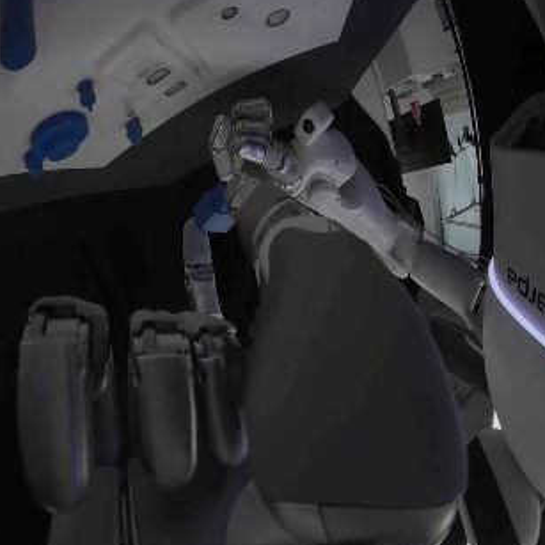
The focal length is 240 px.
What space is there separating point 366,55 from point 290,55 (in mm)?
160

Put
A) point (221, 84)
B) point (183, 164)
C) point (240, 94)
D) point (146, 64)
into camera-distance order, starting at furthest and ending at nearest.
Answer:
point (183, 164)
point (240, 94)
point (221, 84)
point (146, 64)

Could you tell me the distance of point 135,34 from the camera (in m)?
0.12

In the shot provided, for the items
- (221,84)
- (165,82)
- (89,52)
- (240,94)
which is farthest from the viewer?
(240,94)

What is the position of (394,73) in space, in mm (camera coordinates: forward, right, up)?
(1147, 740, 938)

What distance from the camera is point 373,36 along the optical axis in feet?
0.86

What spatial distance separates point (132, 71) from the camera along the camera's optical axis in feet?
0.53

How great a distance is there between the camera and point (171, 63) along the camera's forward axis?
17.9 centimetres

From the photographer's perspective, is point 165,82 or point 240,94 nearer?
point 165,82

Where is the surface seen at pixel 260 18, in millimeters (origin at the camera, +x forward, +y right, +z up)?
(166, -6, 178)

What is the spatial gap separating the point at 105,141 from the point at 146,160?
180 mm

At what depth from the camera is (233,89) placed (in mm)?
303

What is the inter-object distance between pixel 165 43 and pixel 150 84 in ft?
0.18

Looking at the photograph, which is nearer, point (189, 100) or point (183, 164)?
point (189, 100)

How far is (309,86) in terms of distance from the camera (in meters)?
0.40

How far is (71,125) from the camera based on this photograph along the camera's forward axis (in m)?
0.16

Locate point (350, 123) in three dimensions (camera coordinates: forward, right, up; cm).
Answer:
(119.6, 43.7, 65.4)

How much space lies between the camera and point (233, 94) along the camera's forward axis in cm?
32.2

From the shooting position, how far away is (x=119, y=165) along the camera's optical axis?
368 mm

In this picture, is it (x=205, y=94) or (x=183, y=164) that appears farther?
(x=183, y=164)

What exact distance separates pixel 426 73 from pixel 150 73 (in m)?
1.58

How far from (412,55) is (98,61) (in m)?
1.56

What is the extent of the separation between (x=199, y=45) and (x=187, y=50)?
0.01 m
